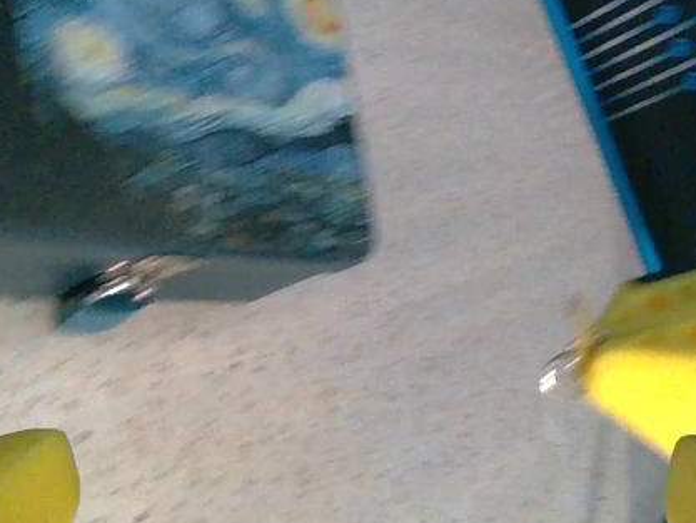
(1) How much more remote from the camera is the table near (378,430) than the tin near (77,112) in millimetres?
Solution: The table near (378,430) is 148 millimeters farther back.
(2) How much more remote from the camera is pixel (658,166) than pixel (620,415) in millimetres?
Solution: Pixel (658,166) is 499 millimeters farther back.
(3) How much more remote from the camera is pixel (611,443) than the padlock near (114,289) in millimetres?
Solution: Pixel (611,443) is 270 millimeters farther back.
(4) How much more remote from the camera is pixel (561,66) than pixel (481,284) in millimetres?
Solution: Pixel (561,66) is 206 millimeters farther back.
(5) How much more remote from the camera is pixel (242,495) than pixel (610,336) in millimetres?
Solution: Pixel (242,495) is 101 millimeters farther back.
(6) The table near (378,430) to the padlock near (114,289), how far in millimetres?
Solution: Roughly 167 millimeters in a straight line.
